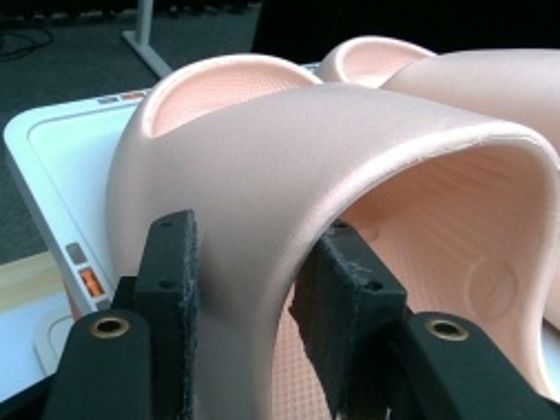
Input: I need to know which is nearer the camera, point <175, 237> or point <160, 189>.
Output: I'd say point <175, 237>.
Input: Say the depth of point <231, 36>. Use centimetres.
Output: It's roughly 237 centimeters from the lens.
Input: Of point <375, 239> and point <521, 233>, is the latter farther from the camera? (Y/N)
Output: N.
